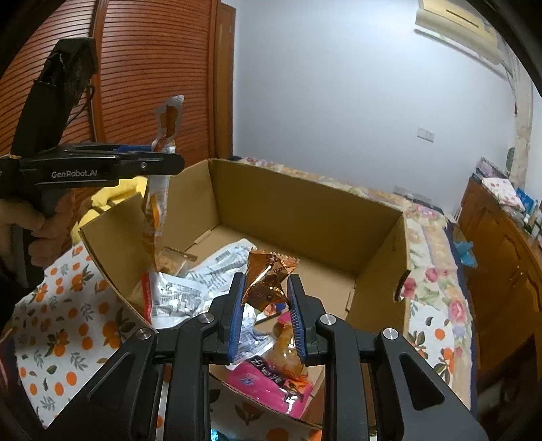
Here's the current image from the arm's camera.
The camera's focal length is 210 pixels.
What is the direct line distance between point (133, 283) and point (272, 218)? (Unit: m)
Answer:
0.229 m
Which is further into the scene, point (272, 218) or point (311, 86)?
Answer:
Point (311, 86)
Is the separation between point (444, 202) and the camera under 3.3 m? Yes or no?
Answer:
Yes
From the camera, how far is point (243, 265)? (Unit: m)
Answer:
0.279 m
